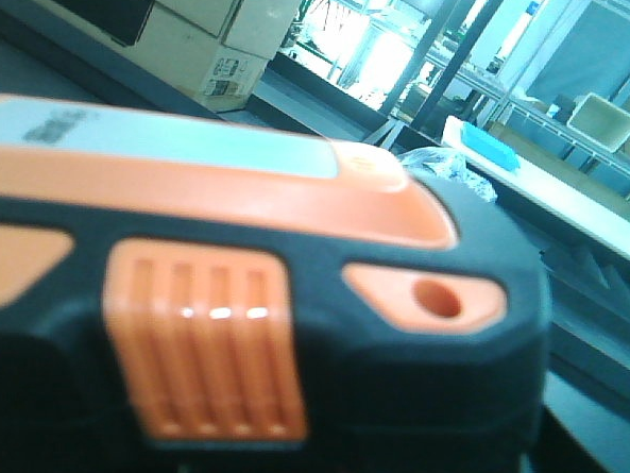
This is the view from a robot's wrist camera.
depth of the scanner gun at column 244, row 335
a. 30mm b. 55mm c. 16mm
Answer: b.
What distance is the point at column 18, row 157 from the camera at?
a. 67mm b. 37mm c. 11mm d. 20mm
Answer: a.
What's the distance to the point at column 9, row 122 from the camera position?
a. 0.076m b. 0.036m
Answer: a.
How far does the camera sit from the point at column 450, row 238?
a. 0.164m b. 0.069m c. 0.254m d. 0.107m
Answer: b.
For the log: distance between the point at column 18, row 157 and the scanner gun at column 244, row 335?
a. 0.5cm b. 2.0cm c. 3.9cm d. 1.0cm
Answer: c.
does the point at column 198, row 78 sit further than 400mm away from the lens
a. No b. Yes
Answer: b.
